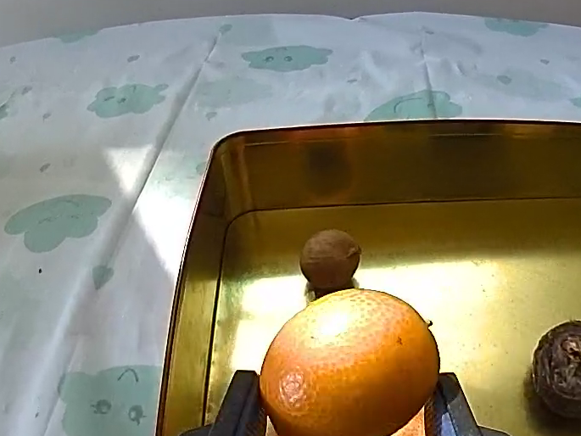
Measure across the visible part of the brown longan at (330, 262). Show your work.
True size ≈ 2.5 cm
Opposite edges: (301, 270), (361, 255)
Size in pixels = √((361 − 301)² + (270 − 255)²) = 62 px
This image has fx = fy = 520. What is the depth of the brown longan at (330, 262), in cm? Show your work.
Depth = focal length × true size / size in pixels = 520 × 2.5 / 62 = 21.0 cm
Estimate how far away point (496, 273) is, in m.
0.234
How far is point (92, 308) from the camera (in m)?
0.223
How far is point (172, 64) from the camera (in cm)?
38.4
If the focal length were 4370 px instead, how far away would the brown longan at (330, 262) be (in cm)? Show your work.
Depth = focal length × true size / size in pixels = 4370 × 2.5 / 62 = 176.2 cm
